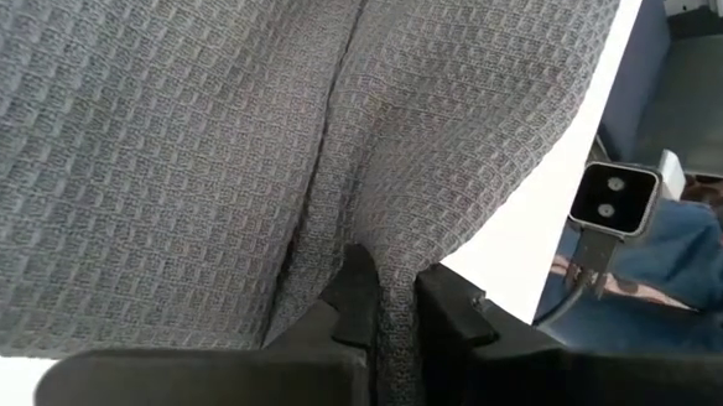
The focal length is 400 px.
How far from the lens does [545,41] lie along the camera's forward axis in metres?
0.102

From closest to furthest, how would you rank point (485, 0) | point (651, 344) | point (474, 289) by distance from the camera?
1. point (474, 289)
2. point (485, 0)
3. point (651, 344)

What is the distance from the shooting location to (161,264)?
0.102 m

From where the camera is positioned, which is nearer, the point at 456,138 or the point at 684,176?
the point at 456,138

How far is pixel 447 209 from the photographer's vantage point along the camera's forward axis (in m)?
0.096

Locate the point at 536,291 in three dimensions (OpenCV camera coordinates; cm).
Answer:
(10.9, 5.5, 25.2)

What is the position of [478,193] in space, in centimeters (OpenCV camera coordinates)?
(2.8, -0.2, 9.8)

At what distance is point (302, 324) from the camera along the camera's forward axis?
2.52 inches

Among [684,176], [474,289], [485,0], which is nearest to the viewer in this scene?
[474,289]

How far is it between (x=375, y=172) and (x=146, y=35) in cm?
6.8

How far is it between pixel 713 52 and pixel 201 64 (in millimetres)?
1915

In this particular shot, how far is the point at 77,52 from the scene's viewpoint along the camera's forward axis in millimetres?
87

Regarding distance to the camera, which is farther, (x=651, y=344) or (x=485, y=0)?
(x=651, y=344)

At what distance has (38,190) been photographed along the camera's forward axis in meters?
0.085

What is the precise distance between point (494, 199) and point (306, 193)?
0.187 ft

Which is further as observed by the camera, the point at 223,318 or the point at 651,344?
the point at 651,344

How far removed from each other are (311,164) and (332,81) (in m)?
0.028

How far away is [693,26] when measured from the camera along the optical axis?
4.895 ft

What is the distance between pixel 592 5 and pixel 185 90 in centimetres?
10.6

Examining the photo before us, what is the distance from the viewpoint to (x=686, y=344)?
0.682m

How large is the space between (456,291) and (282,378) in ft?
0.161

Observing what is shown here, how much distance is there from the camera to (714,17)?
4.741 ft

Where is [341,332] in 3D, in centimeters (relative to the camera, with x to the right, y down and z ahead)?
(-0.3, 2.0, 6.2)
